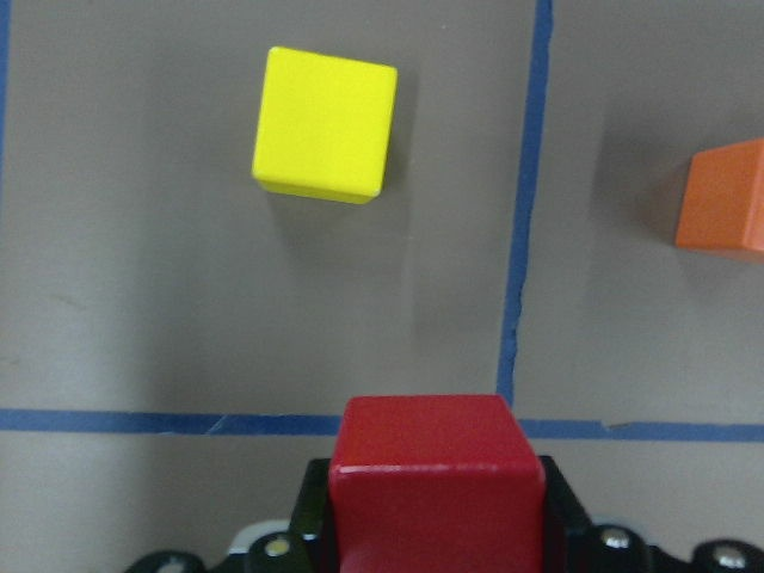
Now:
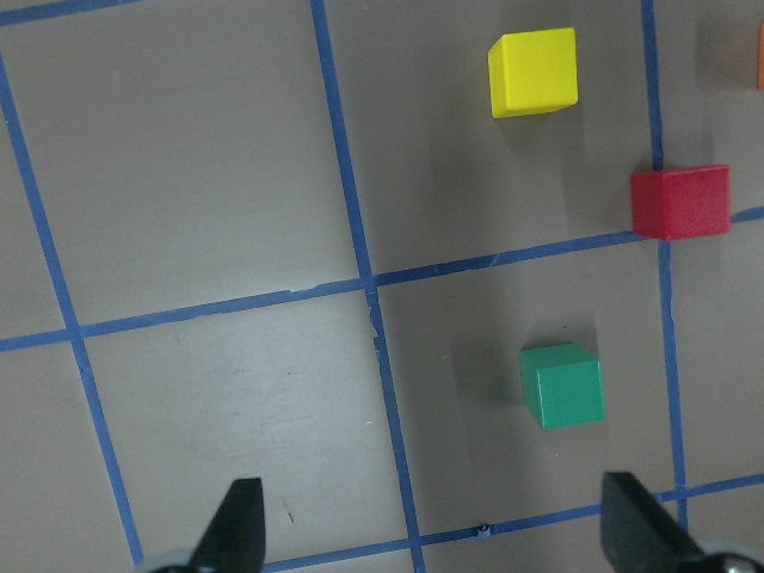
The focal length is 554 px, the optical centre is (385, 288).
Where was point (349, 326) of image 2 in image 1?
out of view
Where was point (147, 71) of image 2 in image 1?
out of view
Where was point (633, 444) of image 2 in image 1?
out of view
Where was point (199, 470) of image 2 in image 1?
out of view
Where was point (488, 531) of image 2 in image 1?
out of view
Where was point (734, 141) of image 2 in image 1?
[630, 315]
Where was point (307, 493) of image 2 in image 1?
out of view
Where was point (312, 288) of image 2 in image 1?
out of view
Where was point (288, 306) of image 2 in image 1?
out of view
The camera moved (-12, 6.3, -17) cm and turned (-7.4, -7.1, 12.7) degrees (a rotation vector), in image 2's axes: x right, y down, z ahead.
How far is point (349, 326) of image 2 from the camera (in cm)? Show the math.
In image 1: out of view, so can't triangulate
Depth ≈ 45.2 cm
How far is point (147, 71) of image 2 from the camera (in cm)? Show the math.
In image 1: out of view, so can't triangulate
Depth ≈ 40.9 cm
